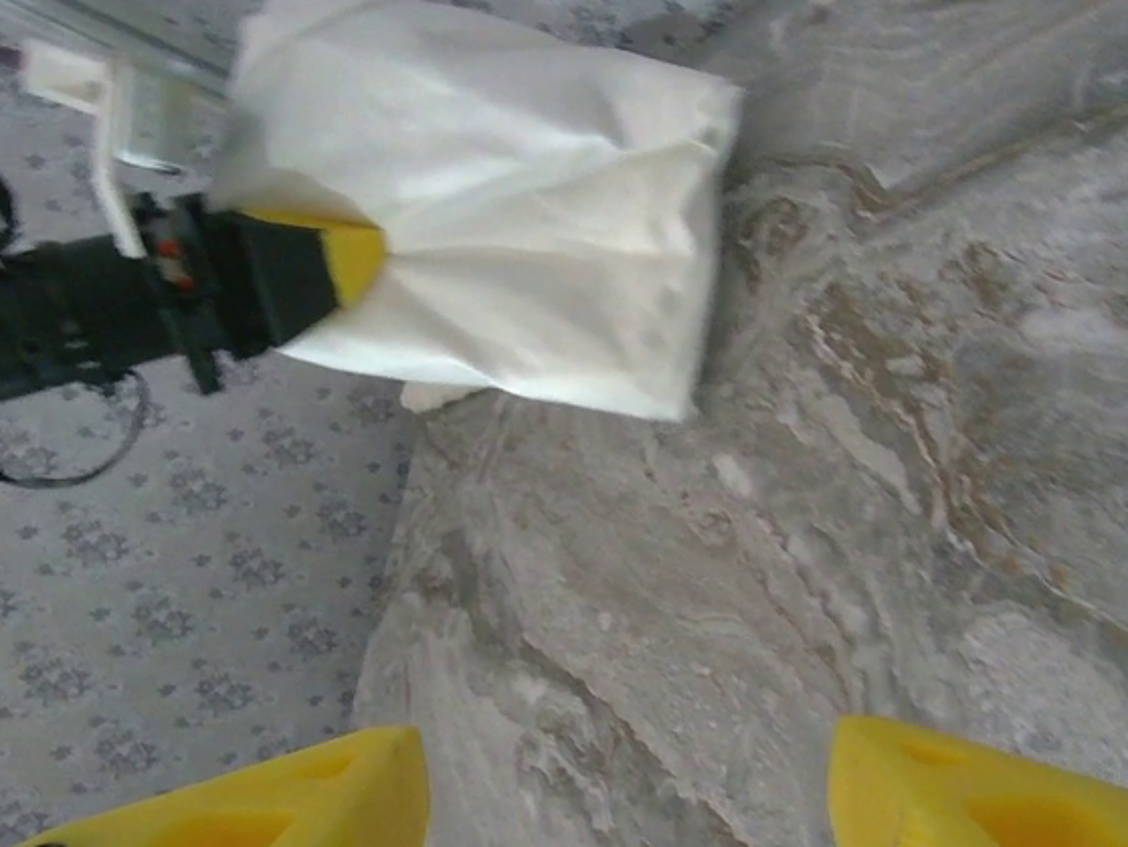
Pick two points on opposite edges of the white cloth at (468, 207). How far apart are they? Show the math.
Actual size ≈ 16.7 cm
Edge pixels: (436, 382), (502, 22)
Size in pixels = sqrt((502 - 436)^2 + (382 - 22)^2) = 366 px
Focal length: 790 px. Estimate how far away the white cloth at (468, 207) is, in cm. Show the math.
Distance from the camera = focal length * actual size / size in pixels = 790 * 16.7 / 366 = 36.0 cm
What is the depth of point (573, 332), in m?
0.371
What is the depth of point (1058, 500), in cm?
24.3
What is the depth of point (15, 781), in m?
0.625
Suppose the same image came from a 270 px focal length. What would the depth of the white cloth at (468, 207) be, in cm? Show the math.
Distance from the camera = focal length * actual size / size in pixels = 270 * 16.7 / 366 = 12.3 cm
